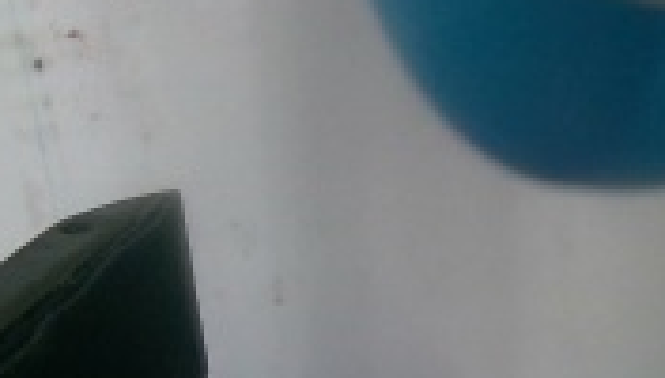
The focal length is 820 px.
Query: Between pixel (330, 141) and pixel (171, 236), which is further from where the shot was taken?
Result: pixel (330, 141)
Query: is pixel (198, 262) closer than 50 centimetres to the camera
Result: yes
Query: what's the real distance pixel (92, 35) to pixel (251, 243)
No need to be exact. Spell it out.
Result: nine centimetres
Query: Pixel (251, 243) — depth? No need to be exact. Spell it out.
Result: thirty-one centimetres
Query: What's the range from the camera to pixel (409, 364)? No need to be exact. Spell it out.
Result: thirty-one centimetres
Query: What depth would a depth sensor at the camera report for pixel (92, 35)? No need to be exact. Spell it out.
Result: thirty centimetres
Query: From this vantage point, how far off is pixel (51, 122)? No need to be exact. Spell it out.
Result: thirty-two centimetres
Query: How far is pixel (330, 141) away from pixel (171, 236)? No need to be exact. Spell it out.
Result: twenty centimetres
